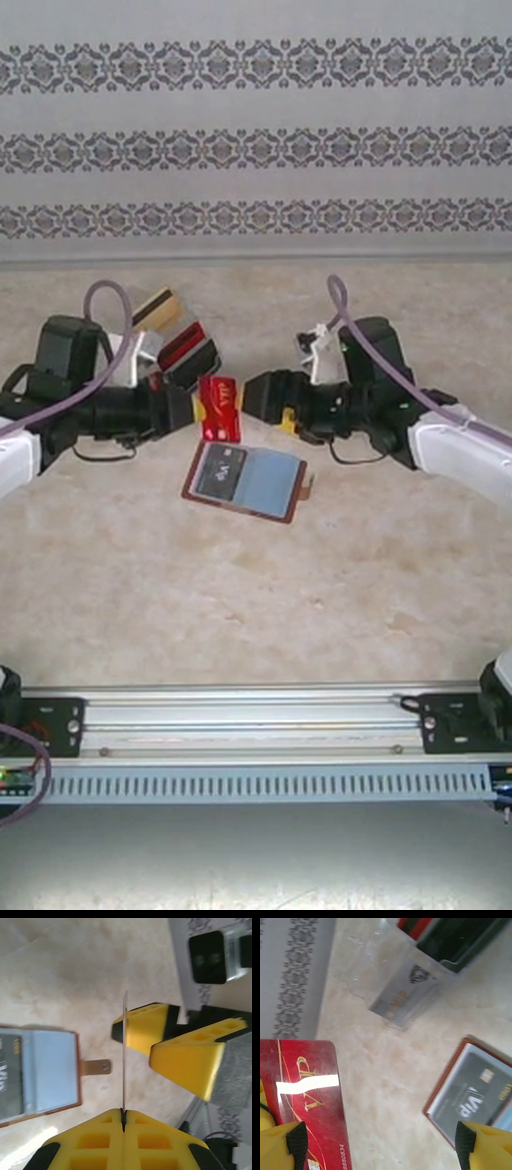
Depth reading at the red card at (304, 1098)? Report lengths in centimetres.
approx. 10.8 cm
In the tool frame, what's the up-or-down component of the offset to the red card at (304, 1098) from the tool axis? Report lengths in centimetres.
0.4 cm up
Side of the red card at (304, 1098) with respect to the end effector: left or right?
left
